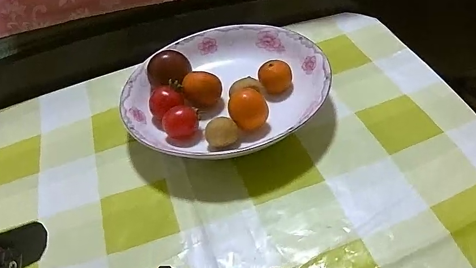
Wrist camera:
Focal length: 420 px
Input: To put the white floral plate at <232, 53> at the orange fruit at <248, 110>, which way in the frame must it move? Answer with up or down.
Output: down
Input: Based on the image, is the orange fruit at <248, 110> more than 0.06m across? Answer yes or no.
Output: no
